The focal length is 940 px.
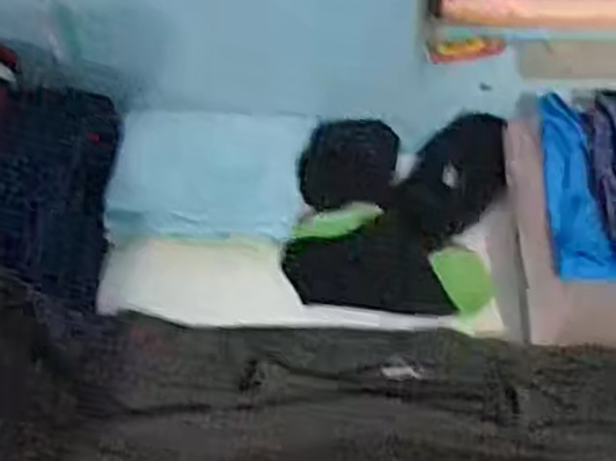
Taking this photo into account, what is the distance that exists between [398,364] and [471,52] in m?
0.305

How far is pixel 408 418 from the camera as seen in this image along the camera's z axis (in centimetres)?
66.7

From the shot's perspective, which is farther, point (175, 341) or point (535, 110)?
point (535, 110)

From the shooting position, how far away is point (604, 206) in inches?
26.01

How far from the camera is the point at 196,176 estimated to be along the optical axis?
81.0 cm

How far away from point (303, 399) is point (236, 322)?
8.4cm

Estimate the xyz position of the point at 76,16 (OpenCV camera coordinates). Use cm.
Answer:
(-18.4, -17.2, 80.8)

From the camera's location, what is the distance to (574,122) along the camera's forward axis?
734 mm

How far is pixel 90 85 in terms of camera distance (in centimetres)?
81.1

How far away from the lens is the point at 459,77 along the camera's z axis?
835 millimetres

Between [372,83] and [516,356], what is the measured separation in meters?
0.288

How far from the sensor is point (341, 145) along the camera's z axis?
0.816 m

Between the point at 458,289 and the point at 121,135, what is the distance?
1.013 feet

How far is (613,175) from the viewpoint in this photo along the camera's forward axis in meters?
0.681

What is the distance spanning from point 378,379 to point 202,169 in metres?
0.247

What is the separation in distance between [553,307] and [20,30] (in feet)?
1.614

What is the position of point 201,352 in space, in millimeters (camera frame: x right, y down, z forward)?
(-76, 89, 692)

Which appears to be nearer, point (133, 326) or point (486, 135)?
point (133, 326)

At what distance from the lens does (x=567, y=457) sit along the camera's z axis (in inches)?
24.73

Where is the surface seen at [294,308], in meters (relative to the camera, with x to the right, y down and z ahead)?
(-0.009, 0.062, 0.739)

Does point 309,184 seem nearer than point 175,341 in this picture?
No
